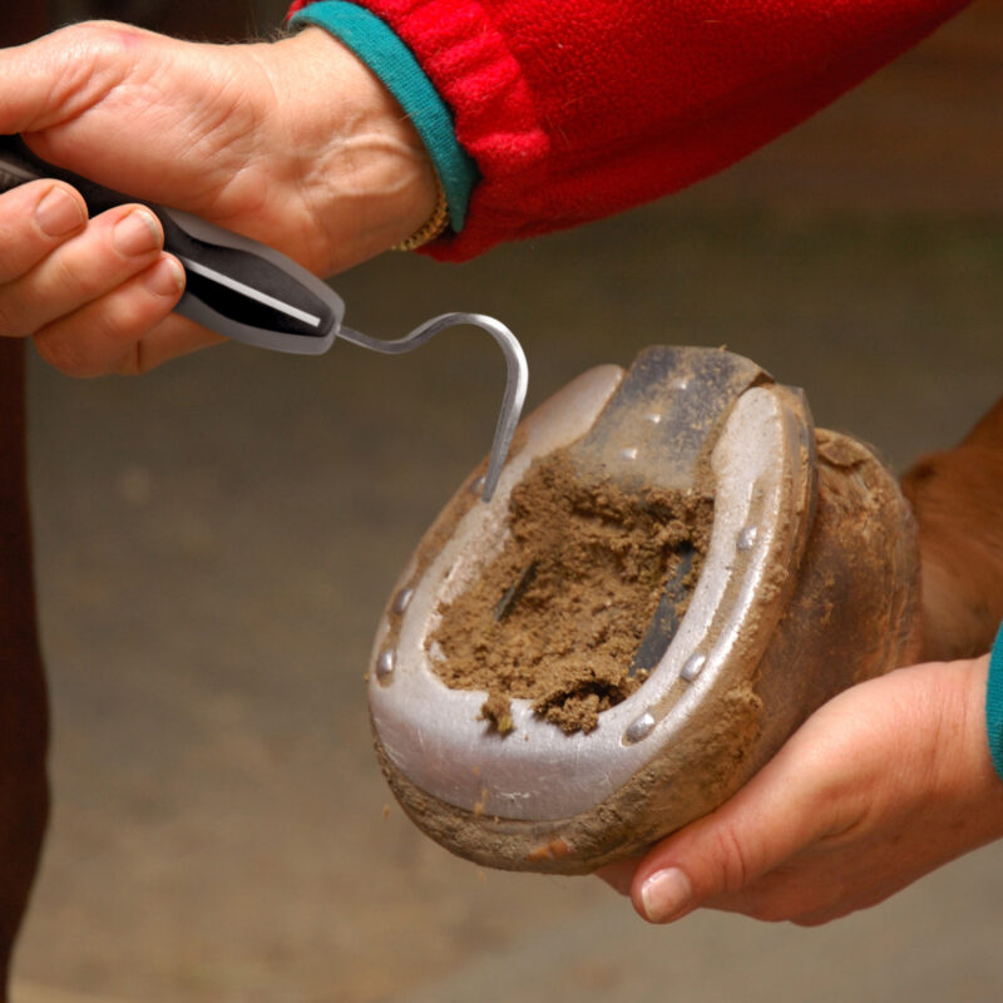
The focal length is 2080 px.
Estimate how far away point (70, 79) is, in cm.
53.9
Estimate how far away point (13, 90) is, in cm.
52.9
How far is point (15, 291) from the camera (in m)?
0.548
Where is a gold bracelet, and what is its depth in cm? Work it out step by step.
Location: (430, 223)
Endpoints: (410, 250), (445, 192)
Apparent size = √((445 - 410)² + (250 - 192)²) = 68 px
Actual size ≈ 2.0 cm
Depth = focal length × actual size / apparent size = 2080 × 2.0 / 68 = 61.2 cm
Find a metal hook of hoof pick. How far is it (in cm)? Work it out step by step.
Location: (512, 376)
Endpoints: (344, 326), (517, 421)
Apparent size = √((517 - 344)² + (421 - 326)²) = 197 px
Actual size ≈ 5.3 cm
Depth = focal length × actual size / apparent size = 2080 × 5.3 / 197 = 56.0 cm
